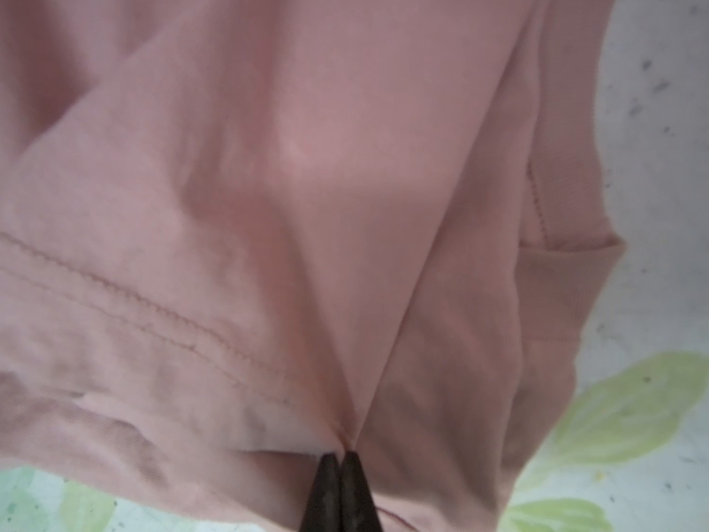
What's the length of the vector from the spot at (x=259, y=5) to the spot at (x=521, y=292)? (in millimeters) 97 mm.
does the spot at (x=84, y=232) sit further than 32 mm away from the lens
Return a boolean. True
40 mm: is the spot at (x=259, y=5) farther than that from the camera? Return a boolean. True
Estimate how far the spot at (x=84, y=232) lies from the spot at (x=657, y=438) in the physical scene. (in millimeters) 179 mm.
The spot at (x=657, y=438) vs the spot at (x=461, y=16): is the first one nearer the camera? Return a boolean. False
Find which of the spot at (x=209, y=183) and the spot at (x=126, y=451) lies farther from the camera. The spot at (x=126, y=451).
Give me the range from the camera to the spot at (x=521, y=292). (in millimeters) 96 mm.
